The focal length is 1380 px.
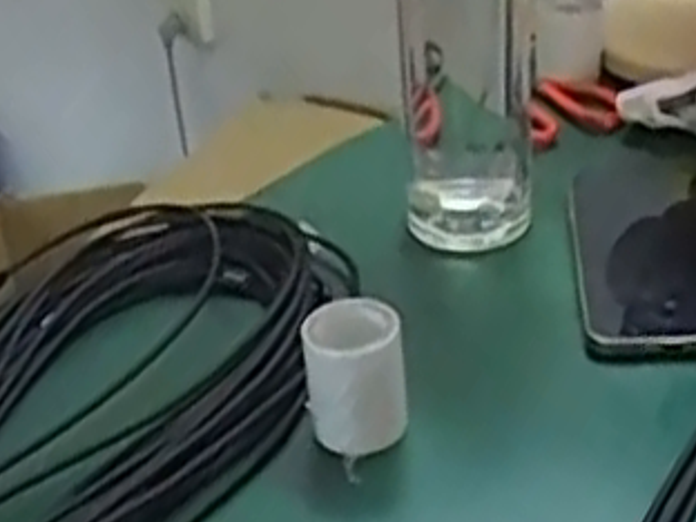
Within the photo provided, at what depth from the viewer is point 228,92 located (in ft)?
6.149

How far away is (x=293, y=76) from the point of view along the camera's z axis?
1.642 metres

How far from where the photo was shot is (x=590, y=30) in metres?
0.853

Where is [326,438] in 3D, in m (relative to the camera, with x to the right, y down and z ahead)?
(-0.009, 0.073, 0.569)

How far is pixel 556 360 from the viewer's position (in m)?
0.609

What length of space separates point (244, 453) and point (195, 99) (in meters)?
1.390

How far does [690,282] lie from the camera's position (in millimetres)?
627

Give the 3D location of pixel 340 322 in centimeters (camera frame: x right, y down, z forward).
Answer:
(-0.3, 2.5, 56.4)

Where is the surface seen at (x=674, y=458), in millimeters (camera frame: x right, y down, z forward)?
(130, 79, 544)

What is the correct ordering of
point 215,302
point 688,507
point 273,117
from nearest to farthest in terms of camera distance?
point 688,507 < point 215,302 < point 273,117

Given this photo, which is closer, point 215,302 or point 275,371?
point 275,371

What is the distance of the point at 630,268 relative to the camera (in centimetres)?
64.6

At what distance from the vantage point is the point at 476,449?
0.563 metres

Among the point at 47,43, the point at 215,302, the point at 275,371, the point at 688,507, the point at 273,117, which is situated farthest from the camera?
the point at 47,43

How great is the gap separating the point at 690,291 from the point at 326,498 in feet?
0.647

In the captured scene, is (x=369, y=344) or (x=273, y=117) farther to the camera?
(x=273, y=117)

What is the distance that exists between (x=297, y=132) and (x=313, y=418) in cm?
112.4

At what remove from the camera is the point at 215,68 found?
1870 millimetres

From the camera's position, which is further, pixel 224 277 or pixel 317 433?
pixel 224 277

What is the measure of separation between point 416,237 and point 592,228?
0.305ft

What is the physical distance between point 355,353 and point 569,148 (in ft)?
0.938

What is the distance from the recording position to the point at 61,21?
2.014 m

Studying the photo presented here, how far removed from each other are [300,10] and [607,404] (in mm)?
1213
